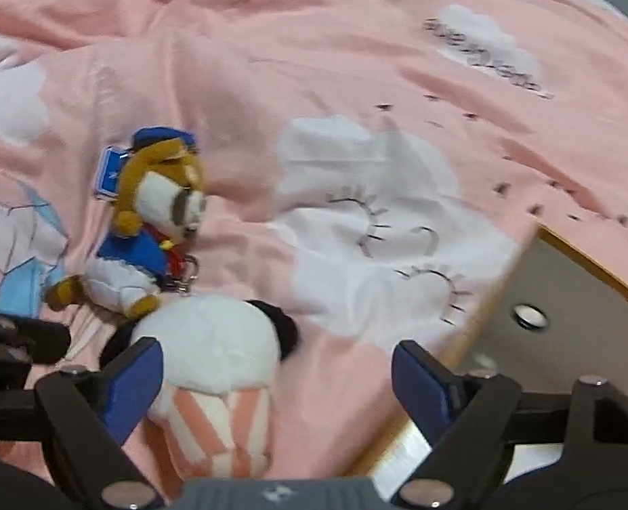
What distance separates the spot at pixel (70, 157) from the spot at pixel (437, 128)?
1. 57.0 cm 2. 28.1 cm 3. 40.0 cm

2

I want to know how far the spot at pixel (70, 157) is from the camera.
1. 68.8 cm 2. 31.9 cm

2

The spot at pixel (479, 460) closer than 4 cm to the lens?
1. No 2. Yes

1

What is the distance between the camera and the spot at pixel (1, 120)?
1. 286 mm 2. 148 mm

1

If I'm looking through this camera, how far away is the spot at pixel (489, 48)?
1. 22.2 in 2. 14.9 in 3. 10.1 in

1

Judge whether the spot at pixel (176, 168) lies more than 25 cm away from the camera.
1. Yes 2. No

1

